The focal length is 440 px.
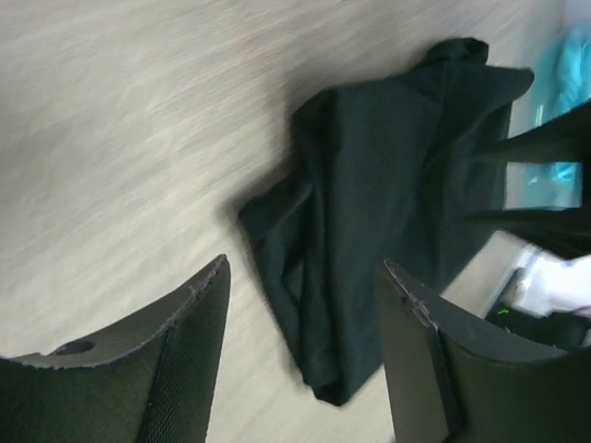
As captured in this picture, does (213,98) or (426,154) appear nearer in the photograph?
(213,98)

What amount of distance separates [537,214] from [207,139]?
0.22m

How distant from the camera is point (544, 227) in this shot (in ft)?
0.90

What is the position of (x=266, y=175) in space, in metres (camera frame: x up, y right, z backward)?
(0.028, -0.017, -0.258)

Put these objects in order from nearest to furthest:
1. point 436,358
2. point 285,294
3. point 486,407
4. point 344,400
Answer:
point 486,407
point 436,358
point 285,294
point 344,400

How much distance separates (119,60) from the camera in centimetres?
18.2

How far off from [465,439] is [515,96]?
38.9 cm

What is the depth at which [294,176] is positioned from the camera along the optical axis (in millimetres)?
262

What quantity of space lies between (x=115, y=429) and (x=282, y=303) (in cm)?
22.4

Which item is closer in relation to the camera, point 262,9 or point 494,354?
point 494,354

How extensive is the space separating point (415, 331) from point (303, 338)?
219 millimetres

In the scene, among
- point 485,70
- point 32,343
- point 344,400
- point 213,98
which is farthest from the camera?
point 485,70

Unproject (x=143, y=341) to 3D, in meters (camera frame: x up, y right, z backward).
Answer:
(-0.022, -0.028, -0.080)

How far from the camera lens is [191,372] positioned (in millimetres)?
102

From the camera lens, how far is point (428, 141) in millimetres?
333

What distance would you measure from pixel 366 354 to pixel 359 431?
158 mm

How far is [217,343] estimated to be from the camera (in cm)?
13.0

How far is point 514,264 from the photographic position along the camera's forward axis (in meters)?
0.70

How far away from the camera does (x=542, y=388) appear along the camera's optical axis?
48 mm

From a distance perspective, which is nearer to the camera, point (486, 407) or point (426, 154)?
point (486, 407)

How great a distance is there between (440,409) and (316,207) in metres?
0.19

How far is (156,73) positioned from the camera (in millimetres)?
195

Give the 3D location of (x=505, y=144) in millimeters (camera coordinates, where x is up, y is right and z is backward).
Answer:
(57, 155, -311)
